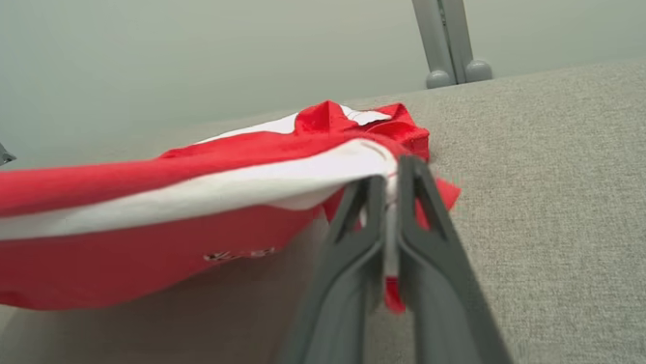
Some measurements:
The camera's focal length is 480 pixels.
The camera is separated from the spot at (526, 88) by 37 cm.
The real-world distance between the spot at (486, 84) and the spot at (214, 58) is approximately 49 cm.
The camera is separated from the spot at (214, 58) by 76 cm.
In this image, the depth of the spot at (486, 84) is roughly 39 cm.
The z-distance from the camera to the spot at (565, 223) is 24 cm.
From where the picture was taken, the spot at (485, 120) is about 34 cm away.
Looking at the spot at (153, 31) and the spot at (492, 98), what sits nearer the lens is the spot at (492, 98).
